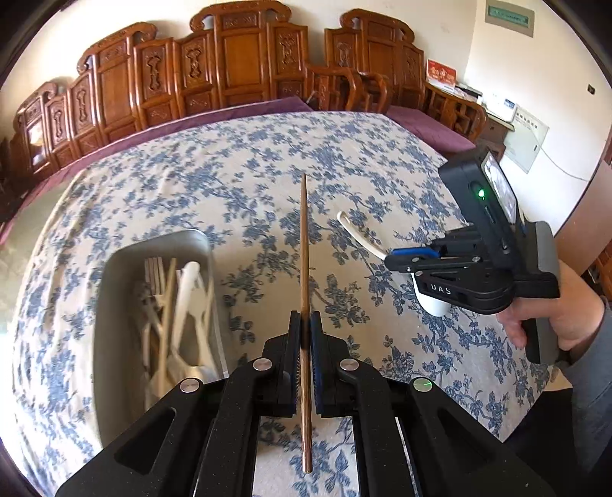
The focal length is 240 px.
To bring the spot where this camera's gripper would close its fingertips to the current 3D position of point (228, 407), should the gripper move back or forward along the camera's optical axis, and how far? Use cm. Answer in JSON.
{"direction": "back", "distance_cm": 7.2}

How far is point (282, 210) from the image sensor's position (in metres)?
0.306

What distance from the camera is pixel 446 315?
0.221 meters

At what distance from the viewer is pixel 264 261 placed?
0.833 ft

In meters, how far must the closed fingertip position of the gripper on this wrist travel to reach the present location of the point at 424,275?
0.109

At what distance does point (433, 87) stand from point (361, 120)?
1070mm

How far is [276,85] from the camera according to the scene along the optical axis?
973 millimetres

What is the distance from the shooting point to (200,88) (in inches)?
33.98

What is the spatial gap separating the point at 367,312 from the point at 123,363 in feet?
0.810

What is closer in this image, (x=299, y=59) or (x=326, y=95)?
(x=326, y=95)

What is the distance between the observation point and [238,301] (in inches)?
8.75

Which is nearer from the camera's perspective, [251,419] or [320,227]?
[251,419]

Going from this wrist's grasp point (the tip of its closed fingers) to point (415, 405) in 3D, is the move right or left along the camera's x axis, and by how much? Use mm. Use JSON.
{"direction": "right", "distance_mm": 35}

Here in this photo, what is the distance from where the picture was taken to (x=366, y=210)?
0.316 m

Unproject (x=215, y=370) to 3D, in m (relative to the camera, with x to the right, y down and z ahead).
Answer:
(-0.076, 0.093, 0.173)

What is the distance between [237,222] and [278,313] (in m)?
0.135

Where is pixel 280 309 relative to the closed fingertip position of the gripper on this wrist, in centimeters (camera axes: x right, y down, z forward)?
(-2.4, 1.2, 9.0)

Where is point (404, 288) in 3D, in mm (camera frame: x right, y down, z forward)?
(108, 31, 240)

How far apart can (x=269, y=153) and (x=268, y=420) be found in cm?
41.6

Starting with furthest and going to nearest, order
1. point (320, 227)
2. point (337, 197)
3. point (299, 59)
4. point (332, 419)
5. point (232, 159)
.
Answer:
1. point (299, 59)
2. point (232, 159)
3. point (337, 197)
4. point (320, 227)
5. point (332, 419)

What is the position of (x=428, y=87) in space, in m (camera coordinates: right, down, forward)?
(0.800, -1.125, 1.063)

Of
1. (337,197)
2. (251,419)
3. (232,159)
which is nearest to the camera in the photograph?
(251,419)

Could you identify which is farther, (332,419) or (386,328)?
(386,328)

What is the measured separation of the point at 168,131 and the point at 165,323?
3.329 ft

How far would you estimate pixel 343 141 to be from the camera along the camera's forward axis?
18.14 inches

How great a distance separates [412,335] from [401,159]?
1.228 ft

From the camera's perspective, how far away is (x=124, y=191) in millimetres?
336
